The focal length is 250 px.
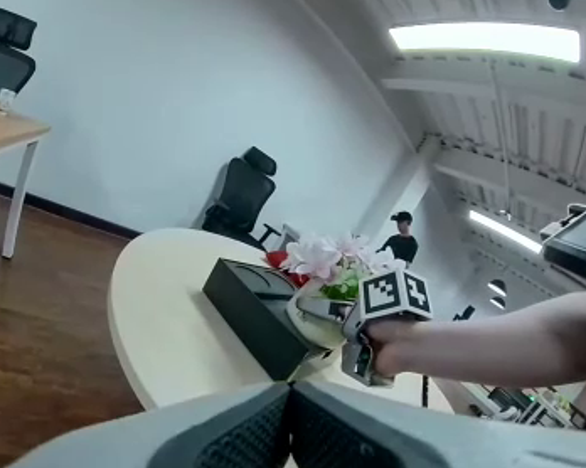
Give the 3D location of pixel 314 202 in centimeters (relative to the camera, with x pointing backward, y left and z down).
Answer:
(-297.8, -24.5, -36.8)

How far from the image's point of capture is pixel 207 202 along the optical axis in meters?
2.308

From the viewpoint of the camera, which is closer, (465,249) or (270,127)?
(270,127)

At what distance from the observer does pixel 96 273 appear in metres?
1.461

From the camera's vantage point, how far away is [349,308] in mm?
358

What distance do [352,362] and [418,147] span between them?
3913mm

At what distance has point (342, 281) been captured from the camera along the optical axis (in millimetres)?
379

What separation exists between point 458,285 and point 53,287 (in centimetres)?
709.1

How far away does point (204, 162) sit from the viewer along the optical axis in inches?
84.31

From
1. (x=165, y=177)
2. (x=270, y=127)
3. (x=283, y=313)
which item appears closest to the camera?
(x=283, y=313)

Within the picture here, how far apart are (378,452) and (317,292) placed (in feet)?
1.215

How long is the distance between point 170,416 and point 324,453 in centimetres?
5.8

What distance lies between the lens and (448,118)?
2.908m

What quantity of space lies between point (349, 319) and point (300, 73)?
2.505 meters

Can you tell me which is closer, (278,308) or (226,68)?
(278,308)

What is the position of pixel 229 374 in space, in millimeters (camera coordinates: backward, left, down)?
(-313, 88, 193)

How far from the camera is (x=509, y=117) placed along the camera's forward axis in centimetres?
208.5

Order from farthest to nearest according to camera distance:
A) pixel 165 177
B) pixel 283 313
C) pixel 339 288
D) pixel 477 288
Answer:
1. pixel 477 288
2. pixel 165 177
3. pixel 283 313
4. pixel 339 288

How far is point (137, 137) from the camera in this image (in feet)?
5.796

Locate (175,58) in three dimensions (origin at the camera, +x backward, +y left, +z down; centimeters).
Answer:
(-167.0, 87.2, -136.0)

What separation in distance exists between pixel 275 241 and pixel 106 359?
2096mm

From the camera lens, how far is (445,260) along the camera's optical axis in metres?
5.370

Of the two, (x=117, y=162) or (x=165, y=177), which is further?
(x=165, y=177)
